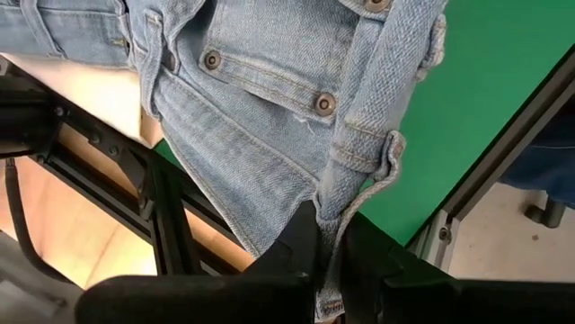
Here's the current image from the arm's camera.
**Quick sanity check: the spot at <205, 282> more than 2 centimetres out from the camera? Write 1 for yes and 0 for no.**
1

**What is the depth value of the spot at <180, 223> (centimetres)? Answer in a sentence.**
The spot at <180, 223> lies at roughly 24.1 centimetres from the camera.

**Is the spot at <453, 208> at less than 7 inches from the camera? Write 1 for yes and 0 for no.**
0

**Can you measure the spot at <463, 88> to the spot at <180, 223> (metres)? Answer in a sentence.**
The distance of the spot at <463, 88> from the spot at <180, 223> is about 0.254 metres.

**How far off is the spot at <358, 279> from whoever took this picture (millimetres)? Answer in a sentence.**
The spot at <358, 279> has a depth from the camera of 67 millimetres.

